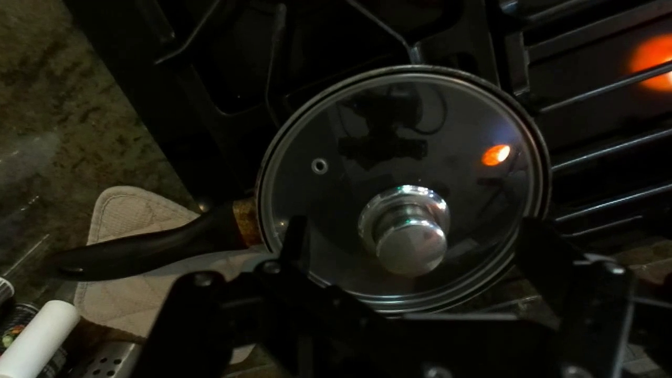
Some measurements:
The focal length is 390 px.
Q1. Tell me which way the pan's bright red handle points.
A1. The pan's handle is black rather than bright red, and it points to the left.

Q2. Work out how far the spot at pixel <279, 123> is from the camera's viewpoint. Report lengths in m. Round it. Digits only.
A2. 0.27

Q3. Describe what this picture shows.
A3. A dimly lit view from above shows a pan with a glass lid on a black stovetop, with a quilted light-coloured pad on the speckled counter beside it and dark gripper parts in the foreground.

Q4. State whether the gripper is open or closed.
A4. The gripper is open, with its fingers spread apart.

